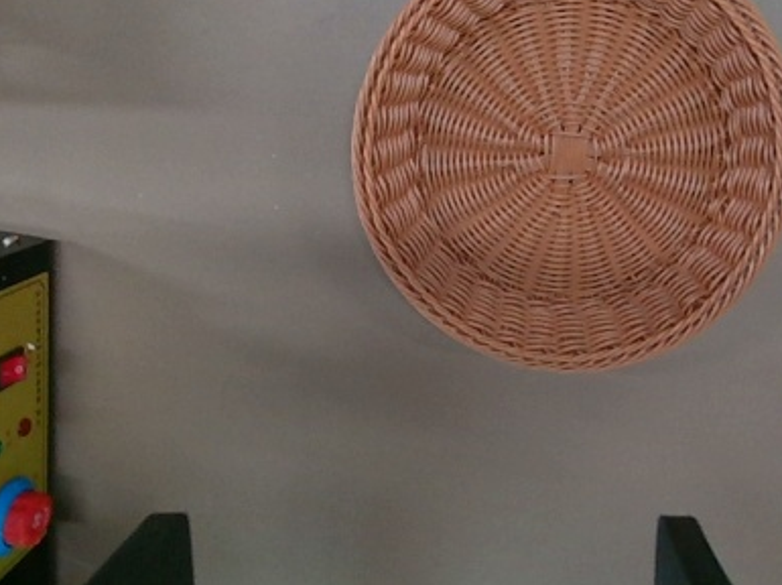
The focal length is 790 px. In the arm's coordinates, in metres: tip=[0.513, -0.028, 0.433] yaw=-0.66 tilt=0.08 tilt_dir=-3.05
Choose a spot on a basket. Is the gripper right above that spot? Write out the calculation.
Basket: at (575, 141)
Spot straight below the gripper: (502, 219)
Error right in the image ≈ 0.052 m
Error up in the image ≈ 0.055 m
Image right, in the arm's axes = (cos(yaw), sin(yaw)) = (cos(-0.66), sin(-0.66)) = (0.790, -0.613)
Image up, in the arm's axes = (-sin(yaw), cos(yaw)) = (0.613, 0.790)
Move = error right × image right + error up × image up = 0.052 × (0.790, -0.613) + 0.055 × (0.613, 0.790) = (0.075, 0.012) m
New position = tip + move = (0.513, -0.028) + (0.075, 0.012) = (0.588, -0.016) m
Length of the move = √(0.075² + 0.012²) = 0.076 m
Lined up (within 0.02 m)? 0.076 ≥ 0.02, so no
